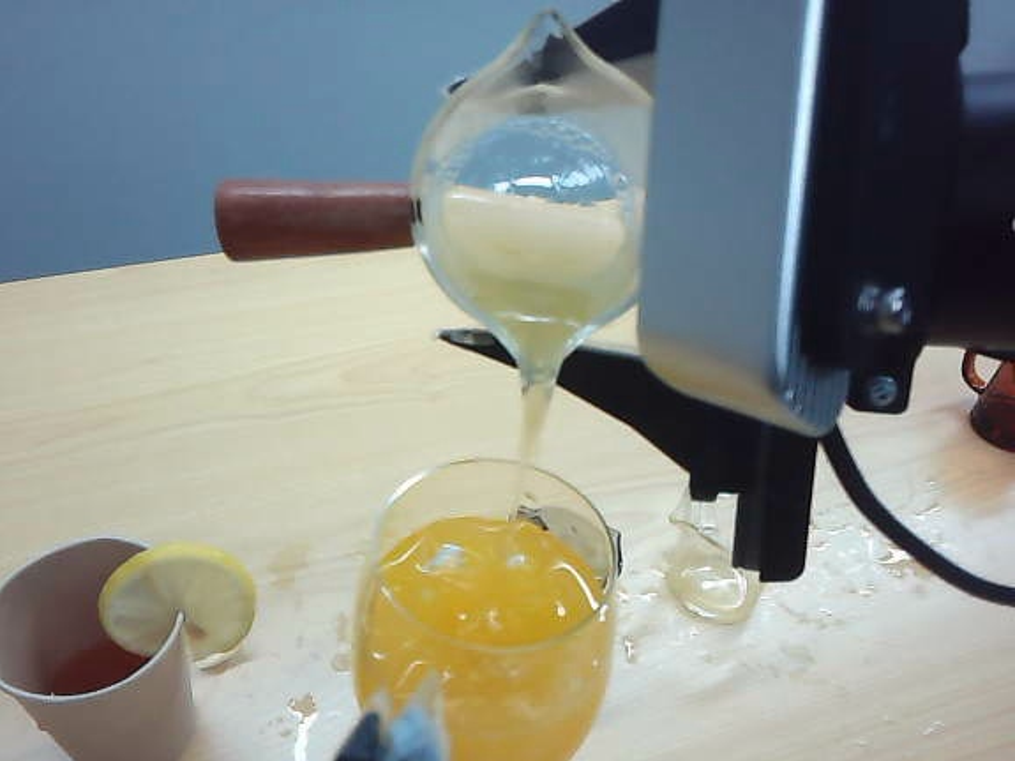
The reddish-brown stub handle located at (267, 219) measures 1.6 centimeters across.
The real-world length of the reddish-brown stub handle located at (267, 219) comes to approximately 4.4 centimeters.
The distance separating the reddish-brown stub handle located at (267, 219) and the cup located at (122, 728) is roughly 22.5 centimeters.
Along the camera's viewing axis, the cup located at (122, 728) is 31.1 centimeters out.
